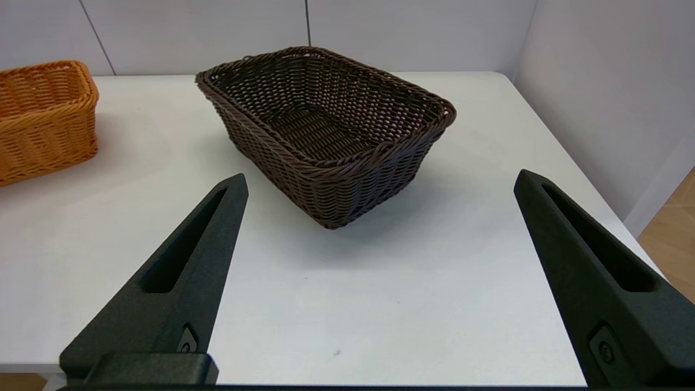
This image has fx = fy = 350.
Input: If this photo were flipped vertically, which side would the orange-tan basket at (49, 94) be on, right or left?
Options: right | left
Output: left
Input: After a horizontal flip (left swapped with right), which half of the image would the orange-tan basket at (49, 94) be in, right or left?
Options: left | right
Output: right
